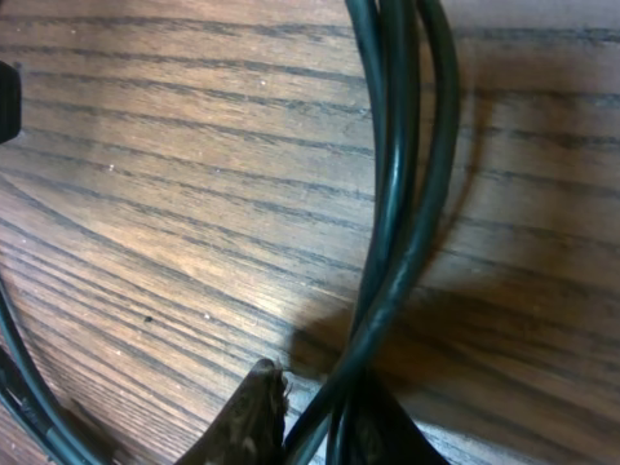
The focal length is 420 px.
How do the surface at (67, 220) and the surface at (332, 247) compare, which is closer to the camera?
the surface at (332, 247)
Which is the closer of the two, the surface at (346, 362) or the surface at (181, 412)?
the surface at (346, 362)
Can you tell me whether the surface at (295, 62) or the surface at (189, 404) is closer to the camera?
the surface at (295, 62)
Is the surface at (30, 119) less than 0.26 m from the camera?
yes
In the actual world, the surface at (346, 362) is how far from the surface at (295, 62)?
0.061 m
